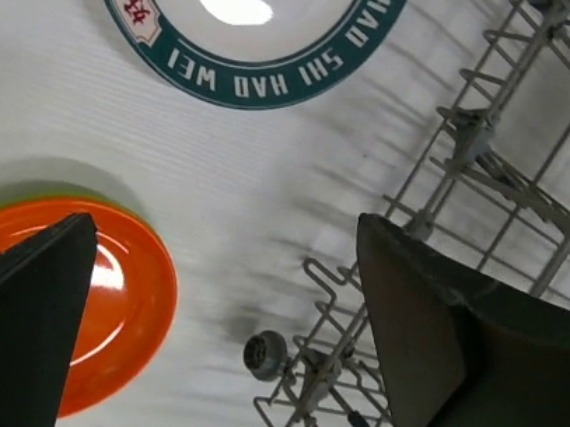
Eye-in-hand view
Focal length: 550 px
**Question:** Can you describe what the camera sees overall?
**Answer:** An orange dish sits at the left on a pale surface, and part of a white plate with a dark green lettered rim shows at the top. On the right is a grey wire rack with a small wheel. Two dark gripper fingers reach in from the left and right sides.

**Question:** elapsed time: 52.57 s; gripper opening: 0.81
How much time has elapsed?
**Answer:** 52.57 s

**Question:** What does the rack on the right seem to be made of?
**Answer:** It seems to be made of wire, probably metal with a grey coating.

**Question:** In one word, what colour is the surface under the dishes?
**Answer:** White

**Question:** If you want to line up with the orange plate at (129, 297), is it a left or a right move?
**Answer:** The orange plate at (129, 297)? left.

